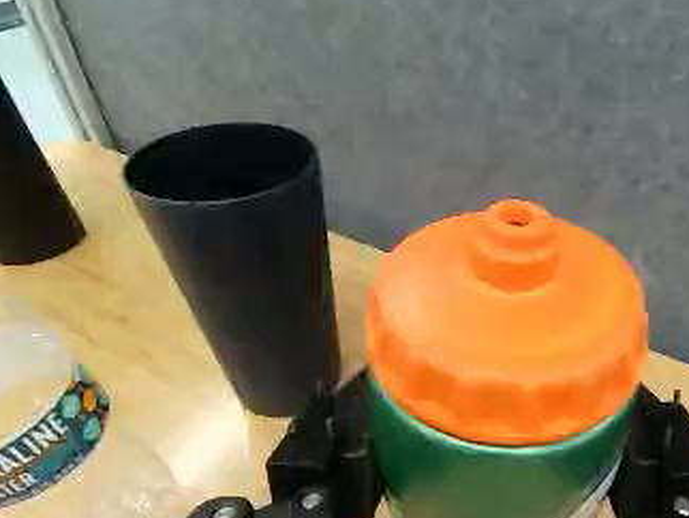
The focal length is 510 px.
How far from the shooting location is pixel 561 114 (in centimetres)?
33.2

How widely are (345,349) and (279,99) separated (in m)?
0.247

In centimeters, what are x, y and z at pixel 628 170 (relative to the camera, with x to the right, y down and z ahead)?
(19.2, -6.3, 31.8)

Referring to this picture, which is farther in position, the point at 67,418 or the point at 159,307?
the point at 159,307

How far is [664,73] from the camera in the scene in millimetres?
273

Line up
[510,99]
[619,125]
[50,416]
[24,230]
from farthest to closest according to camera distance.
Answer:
[24,230] > [510,99] > [619,125] > [50,416]

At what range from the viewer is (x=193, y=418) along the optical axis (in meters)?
0.367

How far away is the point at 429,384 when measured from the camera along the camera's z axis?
0.102 meters

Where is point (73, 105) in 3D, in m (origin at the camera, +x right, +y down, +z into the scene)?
(-0.298, -0.176, 0.712)

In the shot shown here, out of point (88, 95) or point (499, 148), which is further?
point (88, 95)

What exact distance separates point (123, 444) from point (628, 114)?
13.08 inches

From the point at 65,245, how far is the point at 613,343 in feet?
1.730

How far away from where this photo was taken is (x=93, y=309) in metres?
0.469

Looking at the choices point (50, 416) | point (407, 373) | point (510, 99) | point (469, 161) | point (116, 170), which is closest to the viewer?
point (407, 373)

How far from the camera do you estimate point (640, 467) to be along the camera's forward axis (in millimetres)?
116

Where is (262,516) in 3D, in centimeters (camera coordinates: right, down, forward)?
(-1.9, 6.3, 13.3)

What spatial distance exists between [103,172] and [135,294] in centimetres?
23.1

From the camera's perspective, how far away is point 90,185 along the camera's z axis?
24.91 inches

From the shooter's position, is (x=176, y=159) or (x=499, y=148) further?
(x=499, y=148)

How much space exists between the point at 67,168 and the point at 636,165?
600mm

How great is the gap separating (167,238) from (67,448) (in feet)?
0.310

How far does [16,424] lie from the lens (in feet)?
0.708

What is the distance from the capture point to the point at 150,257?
1.693 ft
